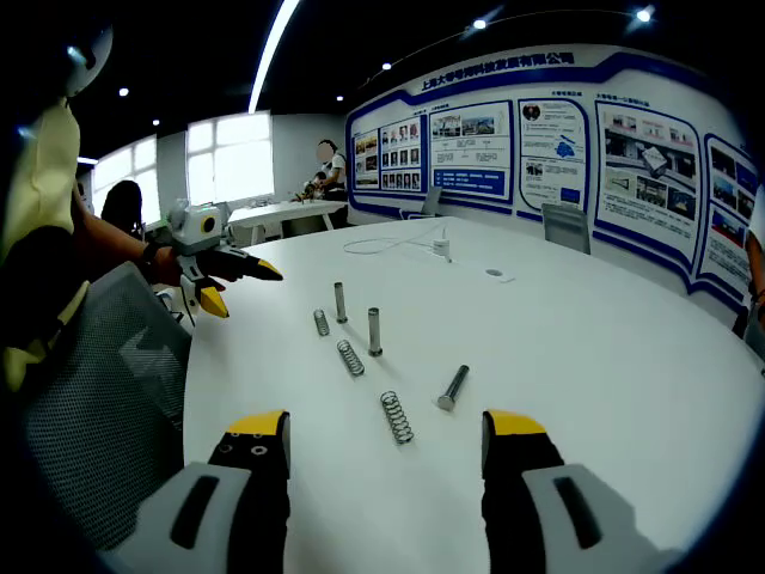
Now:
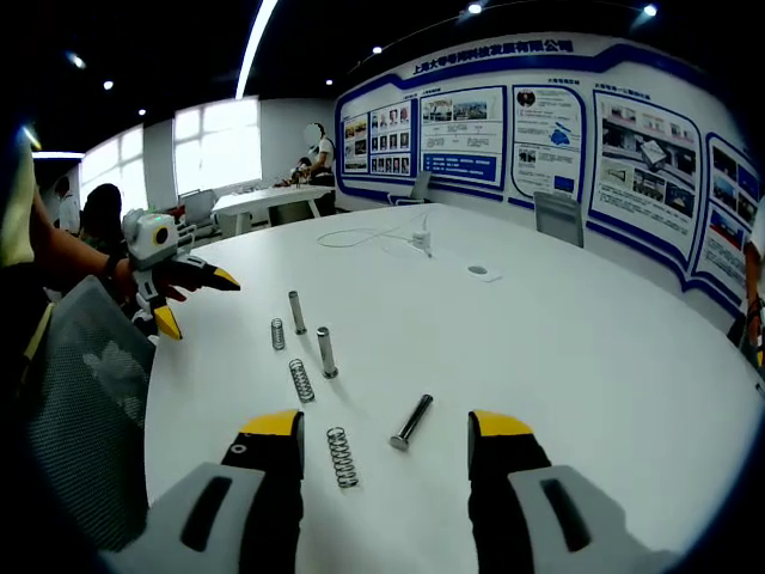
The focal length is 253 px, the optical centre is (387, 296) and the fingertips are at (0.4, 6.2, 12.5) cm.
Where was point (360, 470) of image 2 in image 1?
[412, 428]
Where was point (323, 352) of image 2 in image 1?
[372, 332]
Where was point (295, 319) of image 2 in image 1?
[338, 309]
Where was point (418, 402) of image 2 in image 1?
[458, 371]
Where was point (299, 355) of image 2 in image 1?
[345, 338]
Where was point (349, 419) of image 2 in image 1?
[397, 387]
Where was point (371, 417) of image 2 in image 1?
[416, 386]
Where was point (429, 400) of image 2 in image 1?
[466, 369]
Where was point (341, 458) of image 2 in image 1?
[394, 419]
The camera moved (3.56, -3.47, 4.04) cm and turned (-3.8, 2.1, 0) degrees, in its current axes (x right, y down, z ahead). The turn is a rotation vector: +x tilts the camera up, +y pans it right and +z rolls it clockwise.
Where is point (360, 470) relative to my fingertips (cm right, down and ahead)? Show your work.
Same point in image 1: (412, 428)
Lens distortion: too large to triangulate
Depth ≈ 16.2 cm
Right of the camera ≈ -2.1 cm
Down from the camera ≈ 13.5 cm
Offset = (right, down, depth) - fingertips = (-2.1, 13.5, 16.2) - (0.4, 6.2, 12.5) = (-2.5, 7.3, 3.7) cm
Would the fingertips close on that exact spot? no
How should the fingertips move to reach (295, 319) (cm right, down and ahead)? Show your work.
Same point in image 1: (338, 309)
Lens distortion: too large to triangulate
Depth ≈ 30.6 cm
Right of the camera ≈ -11.7 cm
Down from the camera ≈ 2.9 cm
Offset = (right, down, depth) - fingertips = (-11.7, 2.9, 30.6) - (0.4, 6.2, 12.5) = (-12.1, -3.3, 18.1) cm
Would the fingertips close on that exact spot? no
